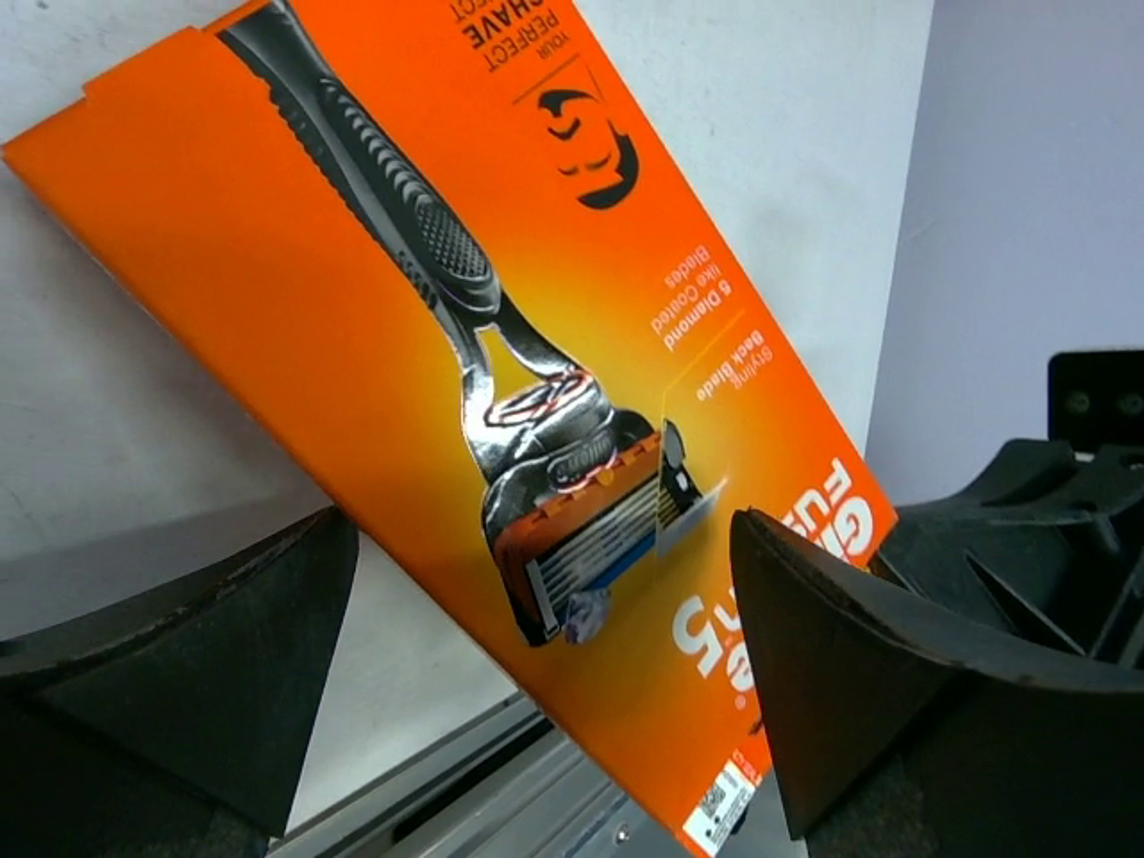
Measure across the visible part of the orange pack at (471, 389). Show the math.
Physical size: about 9.7 cm
Edge pixels: (349, 511), (684, 180)
Size in the image = sqrt((684 - 349)^2 + (511 - 180)^2) = 471 px
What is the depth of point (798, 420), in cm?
16.4
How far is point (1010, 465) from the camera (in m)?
0.255
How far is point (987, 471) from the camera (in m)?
0.257
